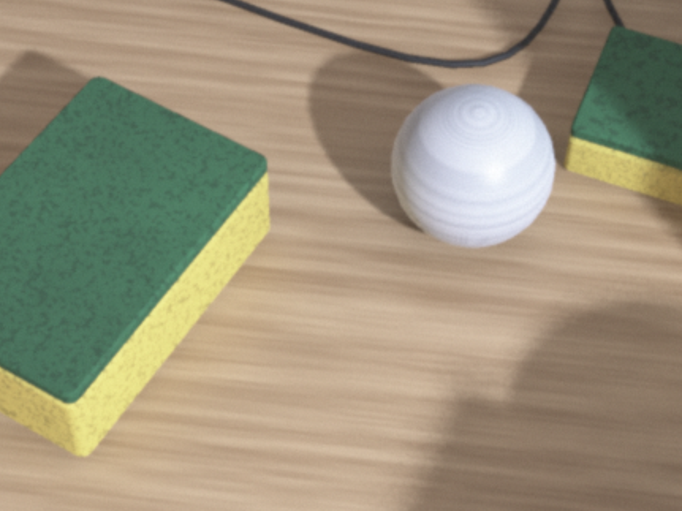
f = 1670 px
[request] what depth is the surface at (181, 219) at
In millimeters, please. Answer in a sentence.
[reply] I'd say 551 millimetres.
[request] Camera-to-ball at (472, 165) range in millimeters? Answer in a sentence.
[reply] It's about 552 millimetres away.
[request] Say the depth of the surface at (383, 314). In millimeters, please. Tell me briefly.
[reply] 578 millimetres, roughly.
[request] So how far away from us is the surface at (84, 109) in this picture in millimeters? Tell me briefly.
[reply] Maybe 578 millimetres.
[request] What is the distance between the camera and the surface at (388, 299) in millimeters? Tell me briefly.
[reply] Around 581 millimetres.
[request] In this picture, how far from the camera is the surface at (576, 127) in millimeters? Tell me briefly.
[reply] Roughly 595 millimetres.
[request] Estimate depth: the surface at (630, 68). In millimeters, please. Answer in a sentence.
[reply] It's about 612 millimetres away.
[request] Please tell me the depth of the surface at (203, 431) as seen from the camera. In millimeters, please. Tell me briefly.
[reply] Roughly 550 millimetres.
